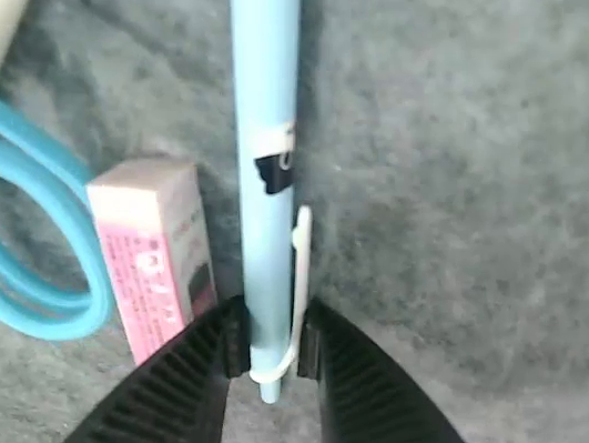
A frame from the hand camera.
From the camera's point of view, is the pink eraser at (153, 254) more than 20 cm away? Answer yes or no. No
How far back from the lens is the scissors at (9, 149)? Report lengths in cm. 9.7 cm
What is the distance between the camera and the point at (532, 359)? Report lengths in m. 0.119 m
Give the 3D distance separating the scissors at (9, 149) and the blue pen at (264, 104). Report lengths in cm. 5.0 cm
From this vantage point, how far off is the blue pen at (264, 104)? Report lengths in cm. 8.5 cm
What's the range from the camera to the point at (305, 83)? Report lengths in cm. 9.4 cm
